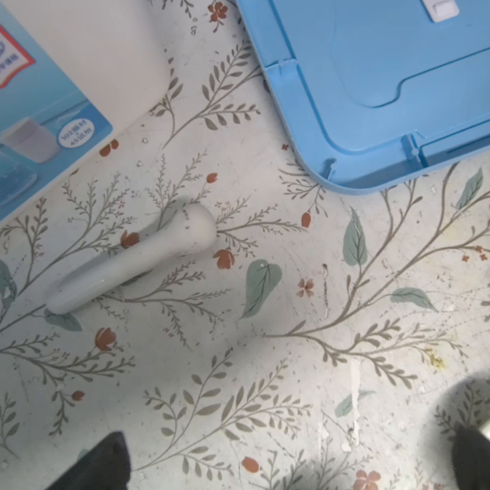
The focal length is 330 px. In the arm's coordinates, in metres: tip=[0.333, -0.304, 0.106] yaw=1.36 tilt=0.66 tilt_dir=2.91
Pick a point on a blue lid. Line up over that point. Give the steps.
Blue lid: pixel (398, 90)
Going straight down, the gripper lands at: (286, 393)
Gap right in the image ≈ 0.071 m
Gap up in the image ≈ 0.167 m
Image right, in the arm's axes = (cos(yaw), sin(yaw)) = (cos(1.36), sin(1.36)) = (0.209, 0.978)
Image up, in the arm's axes = (-sin(yaw), cos(yaw)) = (-0.978, 0.209)
Move = gap right × image right + gap up × image up = 0.071 × (0.209, 0.978) + 0.167 × (-0.978, 0.209) = (-0.148, 0.104) m
Goal = tip + move = (0.333, -0.304) + (-0.148, 0.104) = (0.185, -0.200) m
Distance to move = √((-0.148)² + 0.104²) = 0.181 m
Lined up to begin with (within 0.02 m)? 0.181 ≥ 0.02, so no
